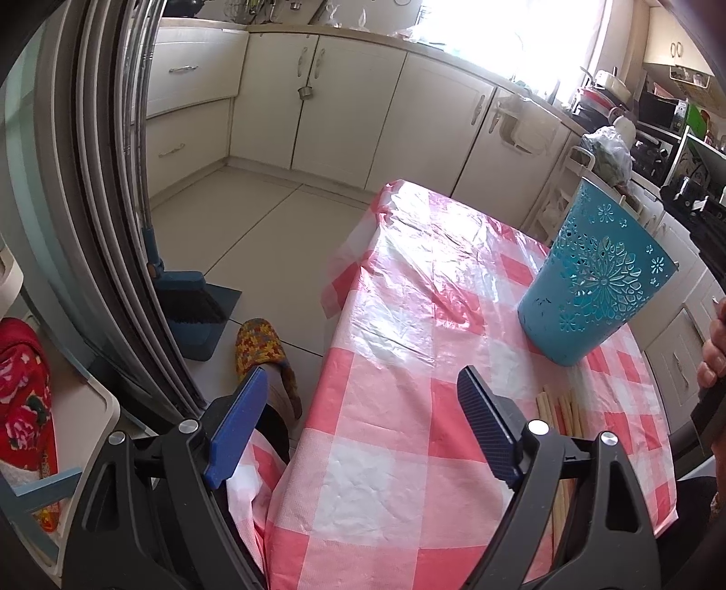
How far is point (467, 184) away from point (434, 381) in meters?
1.118

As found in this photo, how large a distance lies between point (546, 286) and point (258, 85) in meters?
1.336

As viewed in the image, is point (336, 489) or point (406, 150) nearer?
point (336, 489)

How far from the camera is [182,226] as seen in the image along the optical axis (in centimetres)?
86.5

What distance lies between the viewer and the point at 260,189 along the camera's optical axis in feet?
3.809

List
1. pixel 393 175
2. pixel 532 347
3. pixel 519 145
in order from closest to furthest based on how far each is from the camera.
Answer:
1. pixel 532 347
2. pixel 519 145
3. pixel 393 175

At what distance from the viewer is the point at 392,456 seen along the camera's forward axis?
0.438 feet

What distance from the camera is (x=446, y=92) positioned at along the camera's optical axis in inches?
33.16

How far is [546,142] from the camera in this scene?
74.9 centimetres

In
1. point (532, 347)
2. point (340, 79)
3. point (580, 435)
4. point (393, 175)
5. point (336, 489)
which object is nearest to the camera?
point (336, 489)

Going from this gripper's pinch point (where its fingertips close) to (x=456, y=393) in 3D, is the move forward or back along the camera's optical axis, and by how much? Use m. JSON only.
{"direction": "forward", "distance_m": 0.045}

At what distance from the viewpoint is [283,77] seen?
2.966ft

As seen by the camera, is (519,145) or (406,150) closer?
(519,145)

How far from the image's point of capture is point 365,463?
0.417 ft

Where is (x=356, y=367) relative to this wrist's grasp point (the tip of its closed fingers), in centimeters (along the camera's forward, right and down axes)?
(3.9, -0.2, 1.1)

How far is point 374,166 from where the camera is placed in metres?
1.132

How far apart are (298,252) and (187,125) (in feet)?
2.419

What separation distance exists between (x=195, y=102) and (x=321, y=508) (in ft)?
4.117

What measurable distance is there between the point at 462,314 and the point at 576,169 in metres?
0.998

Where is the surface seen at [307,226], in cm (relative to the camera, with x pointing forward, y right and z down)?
(104.6, -20.4, -26.4)

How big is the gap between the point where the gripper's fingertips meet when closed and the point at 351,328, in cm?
6.1

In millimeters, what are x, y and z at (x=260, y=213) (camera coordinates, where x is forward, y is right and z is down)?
(1025, -396, -318)

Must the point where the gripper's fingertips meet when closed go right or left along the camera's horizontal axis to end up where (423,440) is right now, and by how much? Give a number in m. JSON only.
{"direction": "right", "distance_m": 0.037}

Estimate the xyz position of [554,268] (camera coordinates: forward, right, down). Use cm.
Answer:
(21.4, 18.0, -2.4)

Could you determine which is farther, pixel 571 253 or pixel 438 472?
pixel 571 253

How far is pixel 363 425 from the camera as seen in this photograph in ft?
0.469

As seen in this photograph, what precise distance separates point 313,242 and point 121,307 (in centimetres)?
79.1
